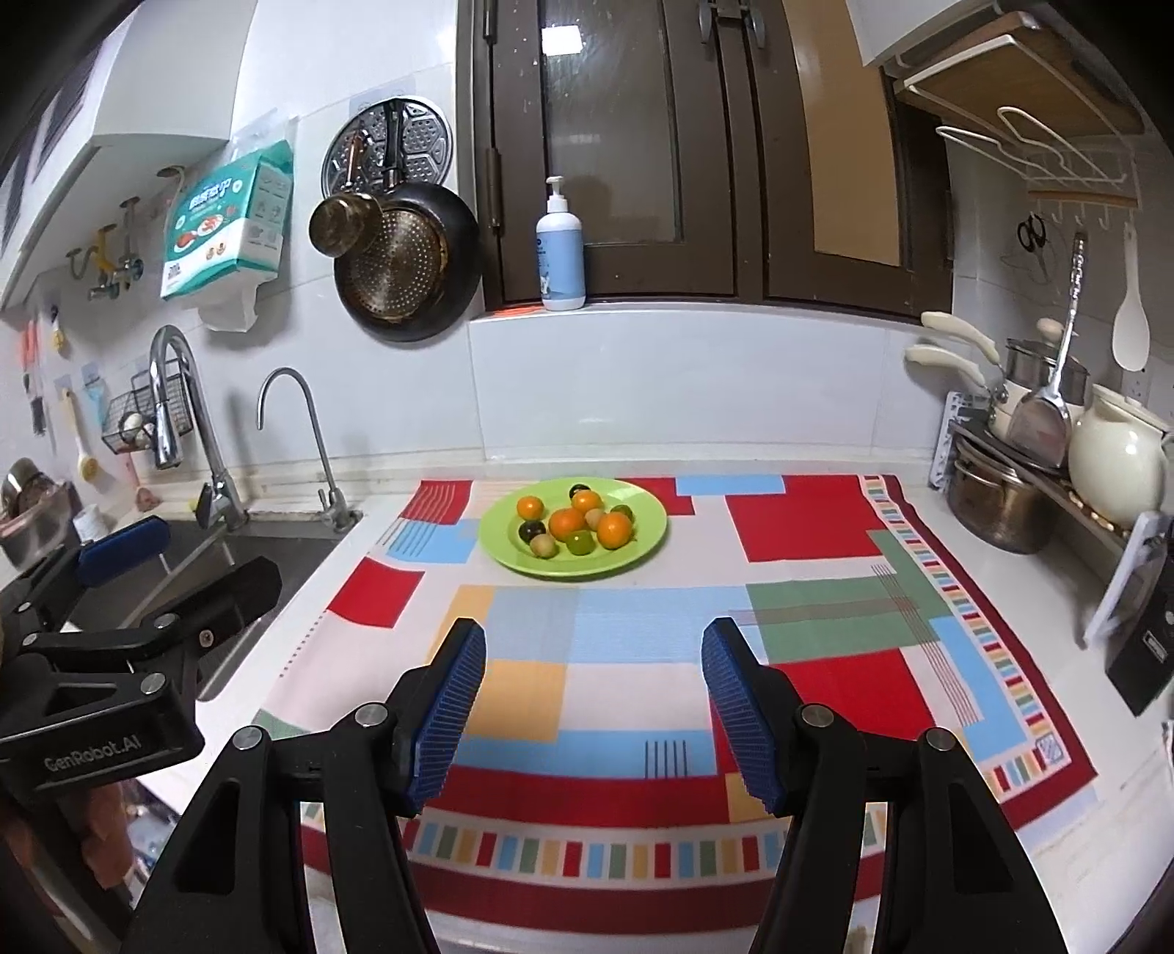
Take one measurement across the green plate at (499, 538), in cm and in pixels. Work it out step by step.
Physical span ≈ 21.8 cm
Edge pixels: (479, 528), (666, 528)
Span in pixels = 666 − 479 = 187 px
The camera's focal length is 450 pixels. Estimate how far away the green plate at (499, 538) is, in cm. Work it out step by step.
Depth = focal length × physical span / span in pixels = 450 × 21.8 / 187 = 52.5 cm
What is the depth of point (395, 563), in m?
0.49
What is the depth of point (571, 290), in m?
0.54
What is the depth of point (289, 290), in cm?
52.7
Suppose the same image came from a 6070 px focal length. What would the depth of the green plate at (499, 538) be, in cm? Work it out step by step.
Depth = focal length × physical span / span in pixels = 6070 × 21.8 / 187 = 707.6 cm
